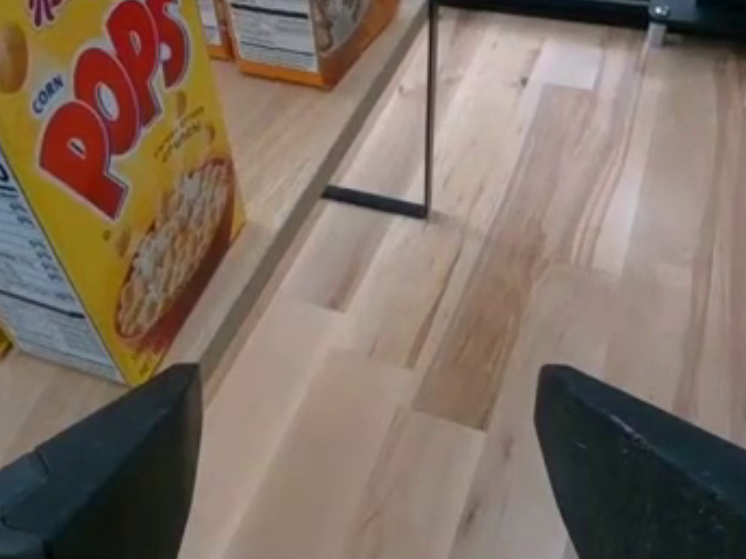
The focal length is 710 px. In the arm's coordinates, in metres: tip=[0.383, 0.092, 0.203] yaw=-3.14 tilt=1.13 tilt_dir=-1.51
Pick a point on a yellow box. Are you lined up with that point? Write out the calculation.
Yellow box: pixel (3, 35)
Where the gripper would land if lowered straight down: below the image
Offset right in the image ≈ -0.060 m
Offset up in the image ≈ 0.053 m
Image right, in the arm's axes = (cos(yaw), sin(yaw)) = (cos(-3.14), sin(-3.14)) = (-1.000, -0.002)
Image up, in the arm's axes = (-sin(yaw), cos(yaw)) = (0.002, -1.000)
Move = offset right × image right + offset up × image up = -0.060 × (-1.000, -0.002) + 0.053 × (0.002, -1.000) = (0.060, -0.053) m
Target = tip + move = (0.383, 0.092) + (0.060, -0.053) = (0.443, 0.039) m
Distance to move = √(0.060² + (-0.053)²) = 0.080 m
Lined up (within 0.02 m)? 0.080 ≥ 0.02, so no
